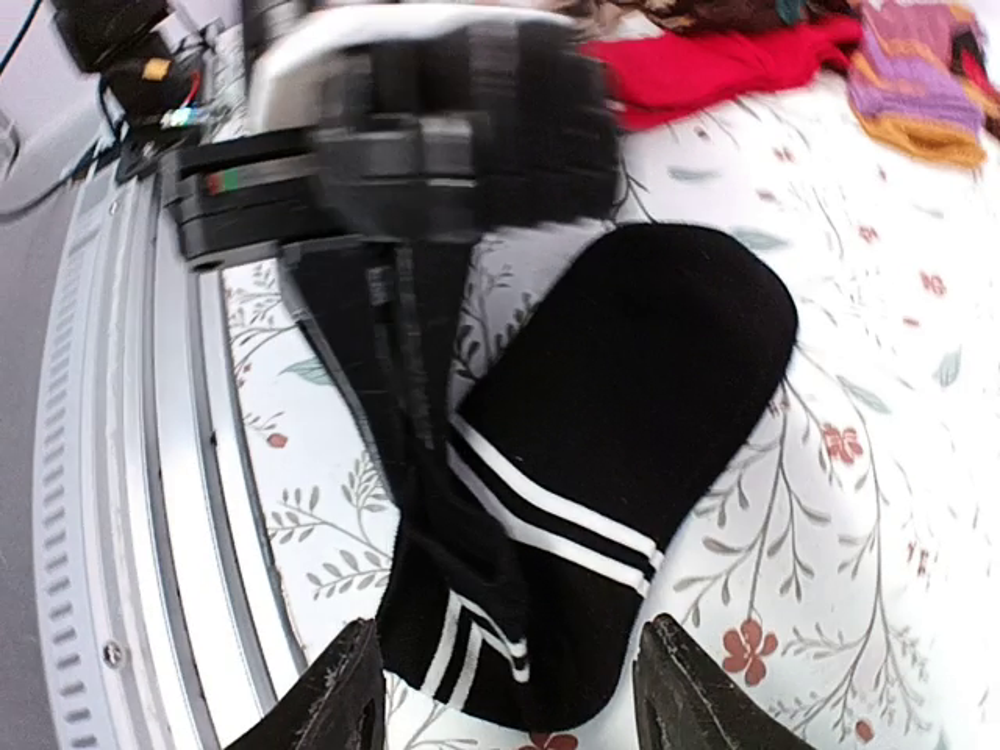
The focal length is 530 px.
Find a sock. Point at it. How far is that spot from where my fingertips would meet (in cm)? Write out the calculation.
Where the fingertips would meet: pixel (509, 643), depth ≈ 9.3 cm
Sock: pixel (644, 371), depth ≈ 16.5 cm
Forward = object depth − fingertip depth = 16.5 − 9.3 = 7.2 cm
Right of the fingertips ≈ 4.4 cm
Down from the fingertips ≈ -5.2 cm
Distance = √(forward² + right² + down²) = √(7.2² + 4.4² + (-5.2)²) = 9.9 cm
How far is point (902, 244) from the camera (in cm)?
18.5
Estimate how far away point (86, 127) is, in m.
0.38
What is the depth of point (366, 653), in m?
0.09
